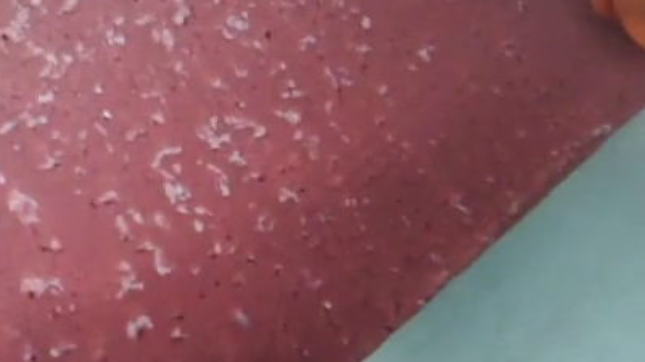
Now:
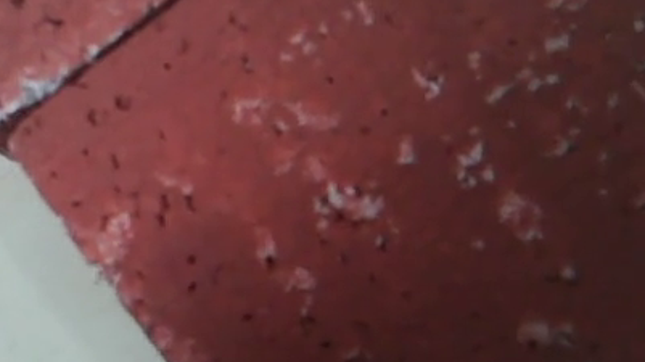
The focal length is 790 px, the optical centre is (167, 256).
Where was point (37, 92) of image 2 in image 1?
out of view
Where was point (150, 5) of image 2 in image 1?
out of view
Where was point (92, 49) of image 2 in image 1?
out of view
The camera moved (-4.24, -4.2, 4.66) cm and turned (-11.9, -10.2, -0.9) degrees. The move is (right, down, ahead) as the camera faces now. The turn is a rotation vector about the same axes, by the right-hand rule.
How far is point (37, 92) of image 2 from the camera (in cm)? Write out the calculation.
Match in image 1: out of view, so can't triangulate
Depth: about 11.0 cm
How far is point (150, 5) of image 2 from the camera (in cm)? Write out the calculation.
Match in image 1: out of view, so can't triangulate
Depth: about 10.9 cm
